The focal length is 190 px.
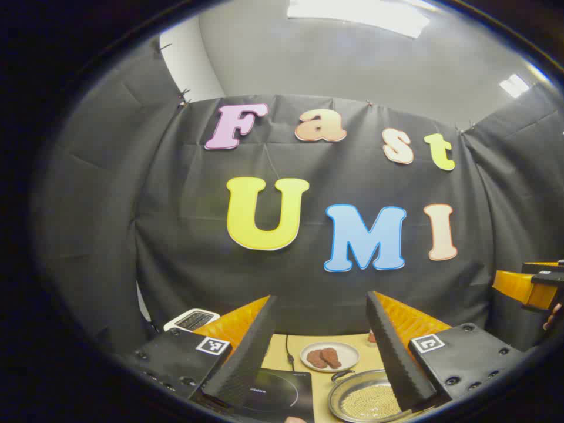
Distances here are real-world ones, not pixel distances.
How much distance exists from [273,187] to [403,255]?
65.8cm

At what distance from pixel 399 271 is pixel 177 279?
1010mm

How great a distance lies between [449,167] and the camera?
741mm

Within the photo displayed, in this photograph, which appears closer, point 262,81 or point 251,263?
point 251,263

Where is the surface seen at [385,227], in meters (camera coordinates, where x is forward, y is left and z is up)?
(0.688, -0.422, -0.077)

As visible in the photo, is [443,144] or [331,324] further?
[443,144]

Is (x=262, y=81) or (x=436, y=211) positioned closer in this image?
(x=436, y=211)

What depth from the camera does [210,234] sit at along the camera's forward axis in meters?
0.759

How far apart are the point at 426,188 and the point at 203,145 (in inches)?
46.39

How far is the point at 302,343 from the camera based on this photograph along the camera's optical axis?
598 millimetres

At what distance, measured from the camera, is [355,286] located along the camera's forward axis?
672 millimetres

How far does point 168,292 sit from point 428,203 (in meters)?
1.362

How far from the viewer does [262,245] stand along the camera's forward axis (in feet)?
2.417

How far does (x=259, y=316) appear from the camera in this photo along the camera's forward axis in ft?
0.361

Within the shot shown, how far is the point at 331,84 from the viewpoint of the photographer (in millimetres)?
1550

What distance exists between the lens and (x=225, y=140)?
0.914 meters

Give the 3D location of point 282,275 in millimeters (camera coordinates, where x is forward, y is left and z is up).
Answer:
(719, 6, -293)

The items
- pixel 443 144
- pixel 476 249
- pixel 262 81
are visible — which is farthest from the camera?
pixel 262 81

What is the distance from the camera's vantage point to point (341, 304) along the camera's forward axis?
677 mm

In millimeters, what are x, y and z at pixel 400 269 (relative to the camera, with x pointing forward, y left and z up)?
(647, -492, -288)

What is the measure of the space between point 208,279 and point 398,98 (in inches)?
96.49

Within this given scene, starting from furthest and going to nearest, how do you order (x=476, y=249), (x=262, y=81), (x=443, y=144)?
1. (x=262, y=81)
2. (x=443, y=144)
3. (x=476, y=249)

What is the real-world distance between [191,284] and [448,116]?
2917 mm
